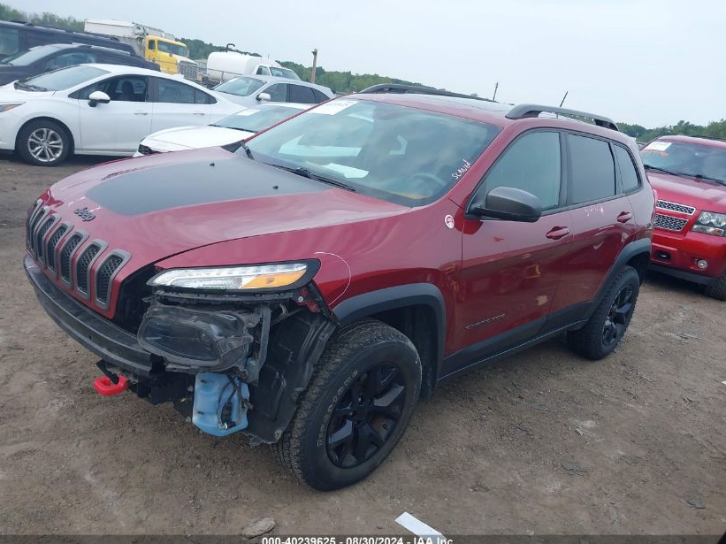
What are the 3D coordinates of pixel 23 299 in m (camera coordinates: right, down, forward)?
(-2.41, 0.19, 4.40)

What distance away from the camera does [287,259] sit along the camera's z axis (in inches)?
96.9

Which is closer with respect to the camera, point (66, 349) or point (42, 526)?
point (42, 526)

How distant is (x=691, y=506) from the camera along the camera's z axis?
329cm

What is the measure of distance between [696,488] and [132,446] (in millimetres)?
3036

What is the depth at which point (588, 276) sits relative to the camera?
4223mm

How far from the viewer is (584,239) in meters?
4.02

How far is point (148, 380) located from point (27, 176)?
6765 mm

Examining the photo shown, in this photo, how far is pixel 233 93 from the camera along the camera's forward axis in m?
13.2

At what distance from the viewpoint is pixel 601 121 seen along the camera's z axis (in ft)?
15.7

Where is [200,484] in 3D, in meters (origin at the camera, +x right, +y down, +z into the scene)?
(-0.75, 0.97, 2.85)

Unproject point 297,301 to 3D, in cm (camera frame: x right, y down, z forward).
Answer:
(-26, 12, 246)

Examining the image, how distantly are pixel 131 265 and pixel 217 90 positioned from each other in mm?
11814

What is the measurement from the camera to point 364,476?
9.85 ft

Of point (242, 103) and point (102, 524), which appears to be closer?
point (102, 524)

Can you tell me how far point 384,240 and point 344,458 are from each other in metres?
1.03

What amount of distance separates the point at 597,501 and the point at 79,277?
2.74 meters

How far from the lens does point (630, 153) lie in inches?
192

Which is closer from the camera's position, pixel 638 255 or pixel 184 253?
pixel 184 253

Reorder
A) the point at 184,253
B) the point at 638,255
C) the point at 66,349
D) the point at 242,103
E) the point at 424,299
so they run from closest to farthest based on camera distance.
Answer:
the point at 184,253 < the point at 424,299 < the point at 66,349 < the point at 638,255 < the point at 242,103

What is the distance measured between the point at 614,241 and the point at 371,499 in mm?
2610

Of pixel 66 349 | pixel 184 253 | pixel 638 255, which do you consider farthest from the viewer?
pixel 638 255

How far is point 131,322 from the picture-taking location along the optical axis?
2.58 meters
